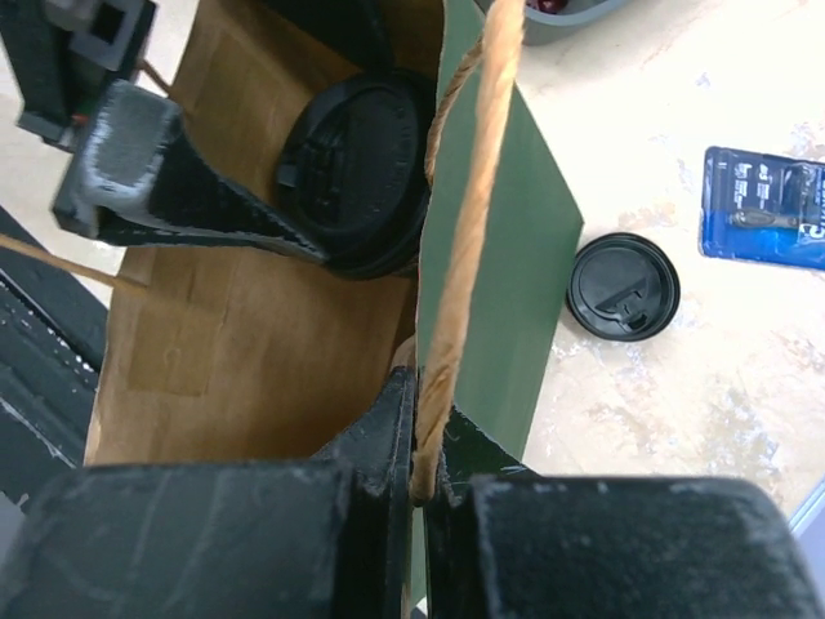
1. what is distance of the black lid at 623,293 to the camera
~43.2 cm
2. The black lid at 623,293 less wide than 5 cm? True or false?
False
